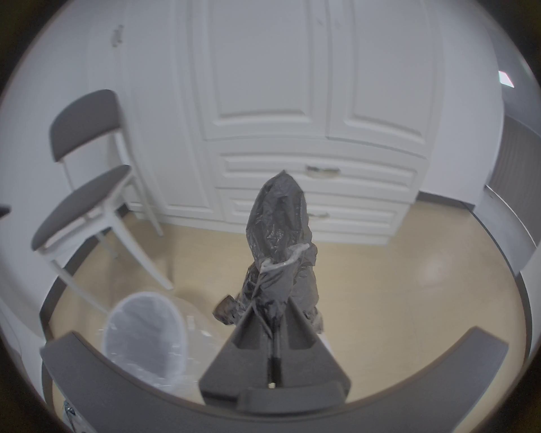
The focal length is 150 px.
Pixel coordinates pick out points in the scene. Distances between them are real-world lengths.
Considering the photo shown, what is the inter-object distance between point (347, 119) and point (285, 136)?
18.8 centimetres

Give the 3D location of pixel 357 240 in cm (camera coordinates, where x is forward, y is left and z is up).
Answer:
(61.7, -40.6, -11.0)

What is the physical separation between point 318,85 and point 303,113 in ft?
0.290

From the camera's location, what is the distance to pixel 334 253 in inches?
23.90

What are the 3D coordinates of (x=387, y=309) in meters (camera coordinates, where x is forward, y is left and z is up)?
(0.386, -0.424, -0.335)

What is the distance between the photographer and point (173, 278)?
1.719ft

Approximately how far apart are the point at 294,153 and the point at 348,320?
570mm

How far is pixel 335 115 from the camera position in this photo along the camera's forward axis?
33.9 centimetres

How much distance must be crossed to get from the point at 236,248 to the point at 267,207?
0.614 meters

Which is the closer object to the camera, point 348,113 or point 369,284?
point 348,113

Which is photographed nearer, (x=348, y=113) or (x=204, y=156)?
(x=348, y=113)

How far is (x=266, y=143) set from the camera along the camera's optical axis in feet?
1.386

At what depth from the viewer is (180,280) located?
516mm

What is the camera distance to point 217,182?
1.789 ft

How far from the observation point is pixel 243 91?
33.5 cm

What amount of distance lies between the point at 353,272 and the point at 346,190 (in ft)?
1.088

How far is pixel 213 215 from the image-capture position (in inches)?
26.18

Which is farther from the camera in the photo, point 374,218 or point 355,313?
point 374,218

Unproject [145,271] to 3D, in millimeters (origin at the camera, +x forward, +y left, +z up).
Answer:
(535, 589, -258)

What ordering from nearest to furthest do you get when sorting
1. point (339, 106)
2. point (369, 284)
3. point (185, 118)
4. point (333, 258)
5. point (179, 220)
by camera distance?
point (339, 106)
point (185, 118)
point (369, 284)
point (333, 258)
point (179, 220)

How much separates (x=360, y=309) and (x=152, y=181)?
105.0 centimetres

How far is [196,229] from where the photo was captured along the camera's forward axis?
758 millimetres

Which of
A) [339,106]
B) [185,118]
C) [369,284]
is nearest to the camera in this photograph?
[339,106]
